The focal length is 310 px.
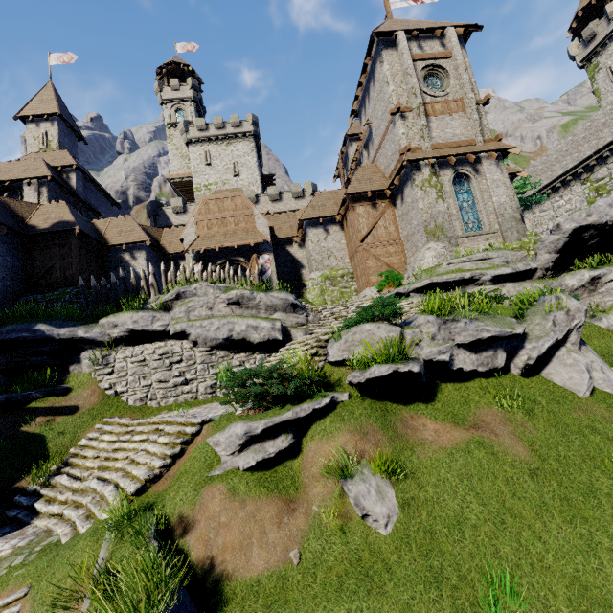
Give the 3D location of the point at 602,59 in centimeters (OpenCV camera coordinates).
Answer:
(4005, -3332, 4141)

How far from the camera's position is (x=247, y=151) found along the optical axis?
152 ft

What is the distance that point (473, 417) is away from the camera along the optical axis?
7.72 meters

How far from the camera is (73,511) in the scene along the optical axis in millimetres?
7559

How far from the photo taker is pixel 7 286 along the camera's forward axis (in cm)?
1739

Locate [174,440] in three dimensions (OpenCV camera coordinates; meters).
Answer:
(-3.45, 3.50, 8.02)

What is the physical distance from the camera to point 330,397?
762 centimetres

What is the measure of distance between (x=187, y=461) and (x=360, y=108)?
27.3 m

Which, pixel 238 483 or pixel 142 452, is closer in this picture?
pixel 238 483

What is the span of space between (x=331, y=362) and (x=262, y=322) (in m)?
5.23

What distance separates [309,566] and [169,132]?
5843 centimetres

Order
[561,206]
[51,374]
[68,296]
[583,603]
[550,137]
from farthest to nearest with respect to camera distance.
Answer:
[550,137] > [561,206] > [68,296] > [51,374] > [583,603]

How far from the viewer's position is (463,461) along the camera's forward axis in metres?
6.67

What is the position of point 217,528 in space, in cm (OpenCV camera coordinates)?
(-175, 438, 605)

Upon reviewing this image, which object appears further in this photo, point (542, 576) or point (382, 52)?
point (382, 52)

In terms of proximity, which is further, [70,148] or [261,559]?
[70,148]

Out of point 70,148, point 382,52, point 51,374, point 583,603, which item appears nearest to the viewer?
point 583,603

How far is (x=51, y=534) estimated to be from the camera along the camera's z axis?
283 inches

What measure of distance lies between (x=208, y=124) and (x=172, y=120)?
7.72 metres

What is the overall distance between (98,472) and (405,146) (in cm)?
2108

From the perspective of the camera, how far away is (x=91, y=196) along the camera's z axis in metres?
28.5

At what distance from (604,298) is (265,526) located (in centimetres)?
1502

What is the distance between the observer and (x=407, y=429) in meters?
7.50
